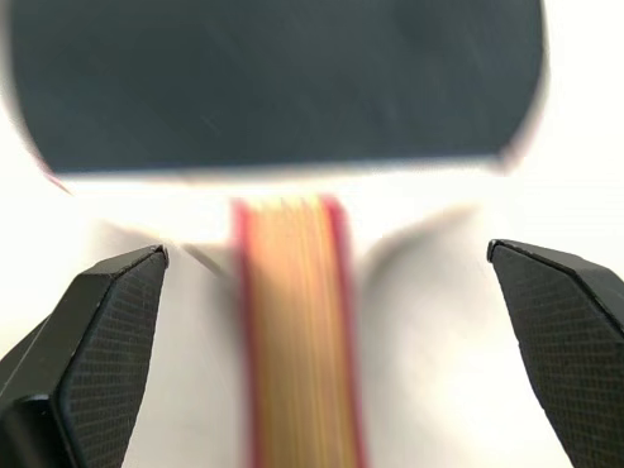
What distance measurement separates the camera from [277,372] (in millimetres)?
102

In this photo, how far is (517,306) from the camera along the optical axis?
99 mm

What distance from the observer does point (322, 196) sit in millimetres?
123

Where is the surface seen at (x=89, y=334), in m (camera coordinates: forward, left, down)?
(0.065, 0.030, 0.014)

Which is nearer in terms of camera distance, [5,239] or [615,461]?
[615,461]

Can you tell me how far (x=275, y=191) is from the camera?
12.3 centimetres

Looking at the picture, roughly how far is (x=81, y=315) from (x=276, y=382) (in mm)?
45

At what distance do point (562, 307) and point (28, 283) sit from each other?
0.13 meters

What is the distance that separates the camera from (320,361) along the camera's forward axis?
10.4 centimetres

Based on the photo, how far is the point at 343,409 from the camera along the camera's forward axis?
3.98 inches

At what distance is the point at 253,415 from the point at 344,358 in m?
0.02

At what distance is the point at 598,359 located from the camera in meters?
0.07

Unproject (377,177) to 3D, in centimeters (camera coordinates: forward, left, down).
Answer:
(12.8, -1.7, -1.4)

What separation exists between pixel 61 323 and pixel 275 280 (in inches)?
1.96

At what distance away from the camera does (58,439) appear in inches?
2.33

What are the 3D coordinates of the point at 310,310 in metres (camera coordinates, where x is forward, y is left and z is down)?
(0.108, 0.000, 0.016)

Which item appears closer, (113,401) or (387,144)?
(113,401)

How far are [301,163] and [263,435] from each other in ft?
0.21

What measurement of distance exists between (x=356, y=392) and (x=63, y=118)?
9.5 cm

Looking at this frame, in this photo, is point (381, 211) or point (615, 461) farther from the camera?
point (381, 211)

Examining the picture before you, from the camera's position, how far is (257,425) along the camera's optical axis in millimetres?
100
